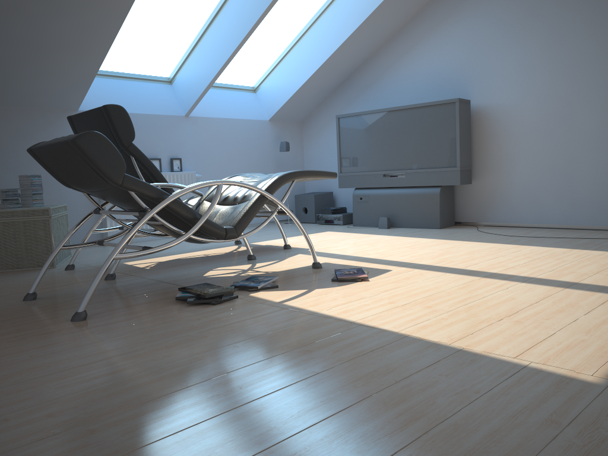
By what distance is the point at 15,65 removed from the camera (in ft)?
15.7

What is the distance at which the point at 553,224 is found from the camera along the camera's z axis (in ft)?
18.2

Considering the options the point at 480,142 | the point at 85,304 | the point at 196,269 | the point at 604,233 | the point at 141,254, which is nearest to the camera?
the point at 85,304

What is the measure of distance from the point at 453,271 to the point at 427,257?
602 mm

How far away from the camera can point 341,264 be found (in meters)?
3.94

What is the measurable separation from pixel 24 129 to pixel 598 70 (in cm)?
573

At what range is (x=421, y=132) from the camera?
20.0 feet

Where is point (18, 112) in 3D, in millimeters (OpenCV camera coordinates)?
(-2886, -1166, 5316)

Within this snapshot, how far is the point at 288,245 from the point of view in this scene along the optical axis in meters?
4.93

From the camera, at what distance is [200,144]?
6.83 meters

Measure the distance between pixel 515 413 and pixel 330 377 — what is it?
58 centimetres

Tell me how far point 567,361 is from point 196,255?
139 inches

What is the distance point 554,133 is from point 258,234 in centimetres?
345

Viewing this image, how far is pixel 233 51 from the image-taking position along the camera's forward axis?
5.82 m

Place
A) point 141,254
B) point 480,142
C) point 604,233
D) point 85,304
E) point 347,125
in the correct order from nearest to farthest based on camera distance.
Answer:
point 85,304 → point 141,254 → point 604,233 → point 480,142 → point 347,125

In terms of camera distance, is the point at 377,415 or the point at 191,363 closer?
the point at 377,415

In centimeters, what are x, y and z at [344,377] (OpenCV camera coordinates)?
(13, 49, 173)

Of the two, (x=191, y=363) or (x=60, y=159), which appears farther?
(x=60, y=159)

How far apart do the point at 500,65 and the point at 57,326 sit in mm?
5192

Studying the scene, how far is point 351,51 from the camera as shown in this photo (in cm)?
673

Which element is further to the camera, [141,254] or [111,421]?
[141,254]

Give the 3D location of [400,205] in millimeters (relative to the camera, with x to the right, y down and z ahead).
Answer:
(1158, -274, 6319)

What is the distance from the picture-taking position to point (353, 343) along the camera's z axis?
2.08 meters
